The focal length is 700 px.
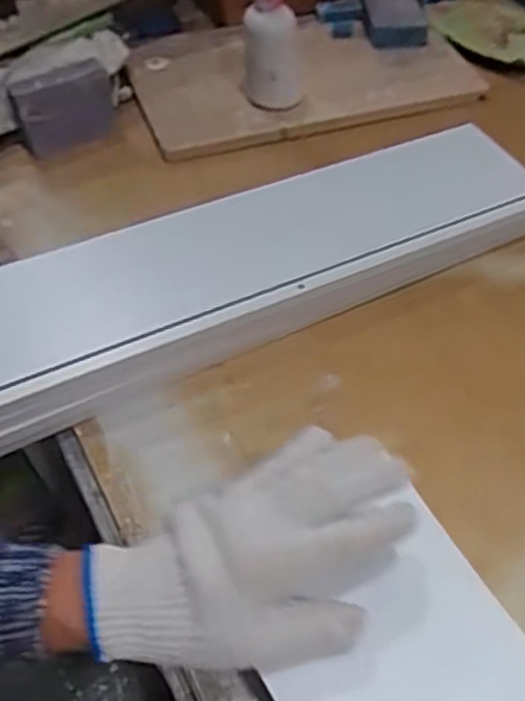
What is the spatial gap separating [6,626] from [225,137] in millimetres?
612

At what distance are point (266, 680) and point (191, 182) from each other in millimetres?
585

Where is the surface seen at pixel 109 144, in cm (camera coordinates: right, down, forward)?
(-15.6, -21.6, 84.2)

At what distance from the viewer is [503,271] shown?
0.655 m

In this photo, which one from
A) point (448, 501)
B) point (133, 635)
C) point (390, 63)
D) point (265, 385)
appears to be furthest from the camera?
point (390, 63)

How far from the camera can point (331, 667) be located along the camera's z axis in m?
0.376

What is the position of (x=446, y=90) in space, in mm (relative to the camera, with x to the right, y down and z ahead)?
(225, -308, 862)

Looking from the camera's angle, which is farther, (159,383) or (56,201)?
(56,201)

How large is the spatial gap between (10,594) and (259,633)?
11.7 cm

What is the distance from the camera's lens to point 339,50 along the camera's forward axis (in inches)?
36.14

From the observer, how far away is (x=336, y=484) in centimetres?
38.1

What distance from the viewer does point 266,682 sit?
0.376m

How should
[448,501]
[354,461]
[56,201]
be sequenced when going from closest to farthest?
[354,461] < [448,501] < [56,201]

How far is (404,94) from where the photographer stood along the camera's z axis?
848 millimetres

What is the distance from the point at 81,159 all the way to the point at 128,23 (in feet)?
0.697

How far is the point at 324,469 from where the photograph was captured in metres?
0.387

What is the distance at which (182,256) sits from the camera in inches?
27.88

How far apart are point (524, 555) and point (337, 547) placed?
192 mm

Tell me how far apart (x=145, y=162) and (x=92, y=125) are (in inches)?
2.79

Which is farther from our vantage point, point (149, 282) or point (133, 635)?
point (149, 282)

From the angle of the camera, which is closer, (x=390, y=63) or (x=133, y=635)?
(x=133, y=635)

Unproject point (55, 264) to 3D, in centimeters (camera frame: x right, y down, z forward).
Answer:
(-17.3, -6.9, 66.7)

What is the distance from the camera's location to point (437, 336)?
60.4 cm
